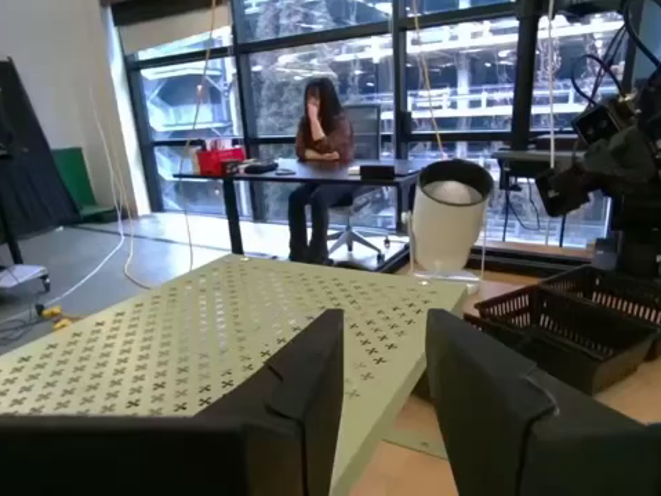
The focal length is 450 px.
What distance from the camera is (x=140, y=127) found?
484.4 centimetres

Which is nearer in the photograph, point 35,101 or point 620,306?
point 620,306

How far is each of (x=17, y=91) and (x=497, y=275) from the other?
4.819m

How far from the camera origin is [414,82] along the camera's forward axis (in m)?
3.470

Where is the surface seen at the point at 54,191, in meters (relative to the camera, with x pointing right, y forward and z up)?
(-2.706, 4.424, 0.555)

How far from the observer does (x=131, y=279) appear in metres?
3.252

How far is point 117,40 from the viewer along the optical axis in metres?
4.595

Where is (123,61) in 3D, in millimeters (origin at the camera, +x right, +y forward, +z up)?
(-2156, 4694, 1943)

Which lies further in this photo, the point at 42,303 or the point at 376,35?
the point at 376,35

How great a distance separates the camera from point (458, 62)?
3268 mm

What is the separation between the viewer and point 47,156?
14.295ft

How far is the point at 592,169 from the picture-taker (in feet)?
1.574

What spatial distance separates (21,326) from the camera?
8.567 feet

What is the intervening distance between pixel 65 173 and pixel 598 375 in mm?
5123

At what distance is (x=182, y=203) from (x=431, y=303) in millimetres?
4778

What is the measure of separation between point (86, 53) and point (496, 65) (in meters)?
4.008

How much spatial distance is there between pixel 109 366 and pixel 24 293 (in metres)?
3.490

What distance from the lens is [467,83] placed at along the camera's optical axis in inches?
129.16

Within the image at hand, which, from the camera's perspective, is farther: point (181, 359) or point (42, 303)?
point (42, 303)

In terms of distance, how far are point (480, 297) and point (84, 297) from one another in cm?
302.3

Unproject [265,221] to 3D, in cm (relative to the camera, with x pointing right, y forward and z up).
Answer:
(-61.8, 430.6, 25.1)

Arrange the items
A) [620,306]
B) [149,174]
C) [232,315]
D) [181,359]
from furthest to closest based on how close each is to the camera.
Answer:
[149,174] → [620,306] → [232,315] → [181,359]

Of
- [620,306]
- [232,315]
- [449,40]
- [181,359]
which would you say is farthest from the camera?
[449,40]
